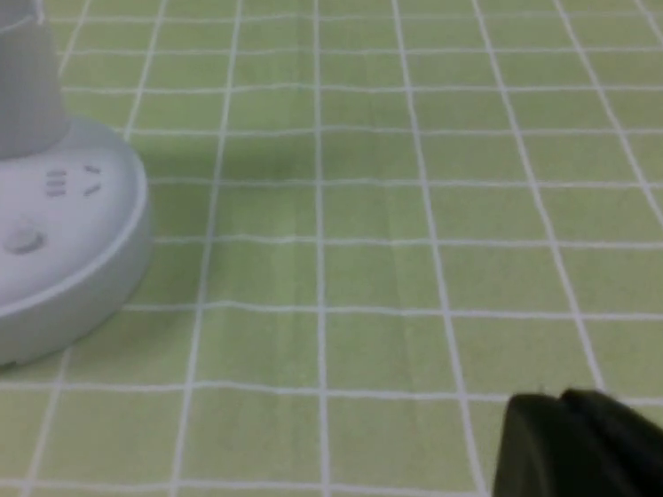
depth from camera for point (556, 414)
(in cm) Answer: Somewhere near 10.4 centimeters.
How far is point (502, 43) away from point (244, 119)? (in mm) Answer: Looks like 162 millimeters.
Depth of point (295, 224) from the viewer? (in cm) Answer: Approximately 35.4 centimeters.
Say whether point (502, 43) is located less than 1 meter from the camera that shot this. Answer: Yes.
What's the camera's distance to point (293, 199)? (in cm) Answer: It's about 36.6 centimeters away.
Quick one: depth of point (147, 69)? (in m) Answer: Point (147, 69) sits about 0.444 meters away.
